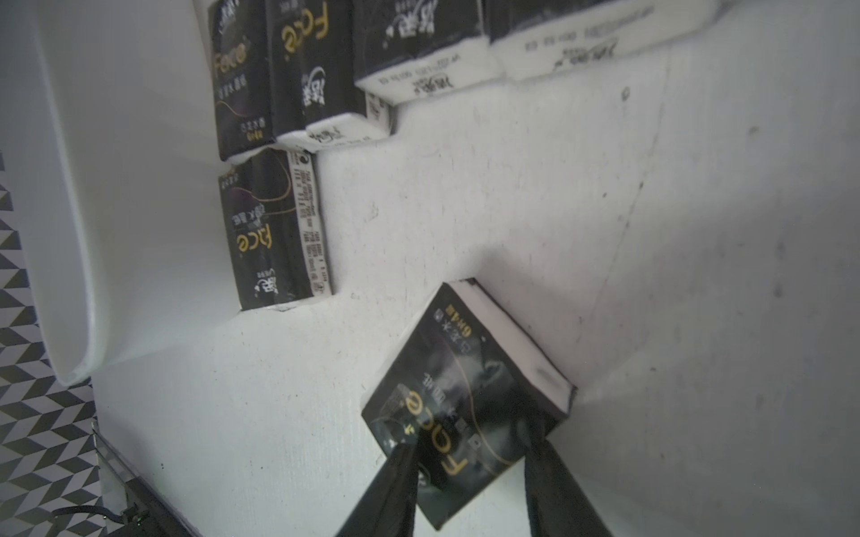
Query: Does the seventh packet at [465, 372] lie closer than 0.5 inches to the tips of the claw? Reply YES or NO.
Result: NO
